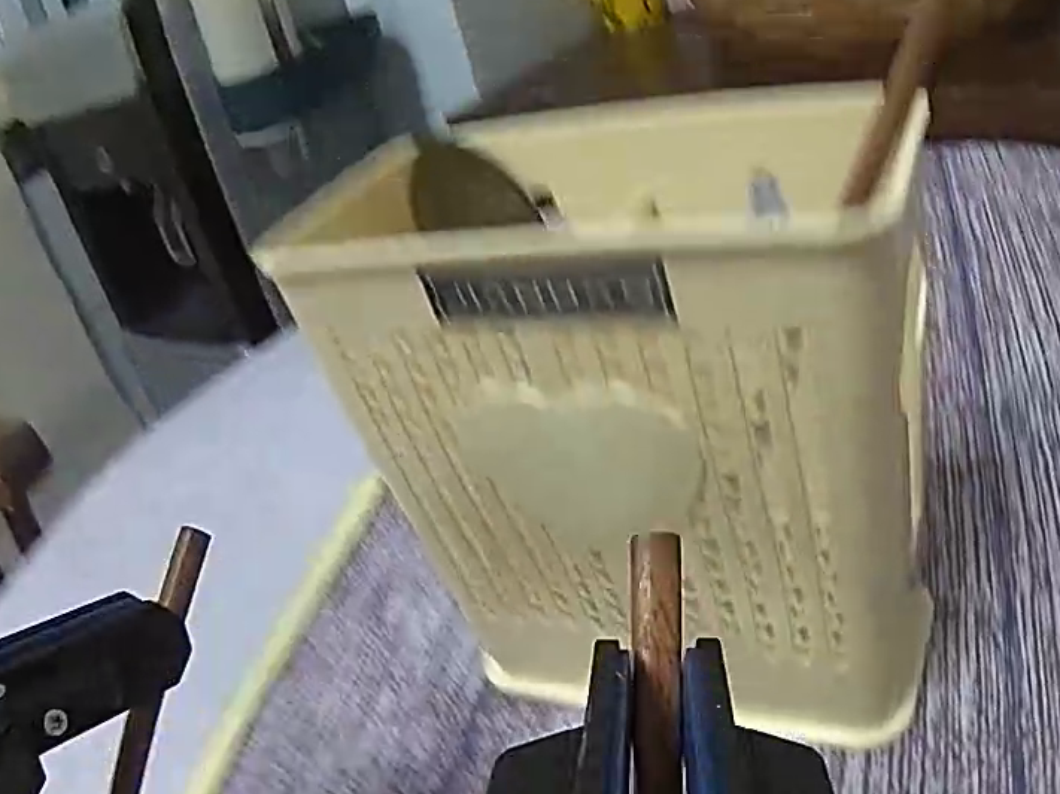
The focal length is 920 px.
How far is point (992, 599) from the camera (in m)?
0.26
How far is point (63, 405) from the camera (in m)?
1.02
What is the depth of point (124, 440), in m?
1.11
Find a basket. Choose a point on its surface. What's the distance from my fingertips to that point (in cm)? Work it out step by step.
Where the fingertips would meet: pixel (656, 681), depth ≈ 12.9 cm
Basket: pixel (662, 359), depth ≈ 17.1 cm
Forward = object depth - fingertip depth = 17.1 - 12.9 = 4.2 cm
Right of the fingertips ≈ 0.1 cm
Down from the fingertips ≈ -4.9 cm
Straight-line distance = √(forward² + right² + down²) = √(4.2² + 0.1² + (-4.9)²) = 6.5 cm
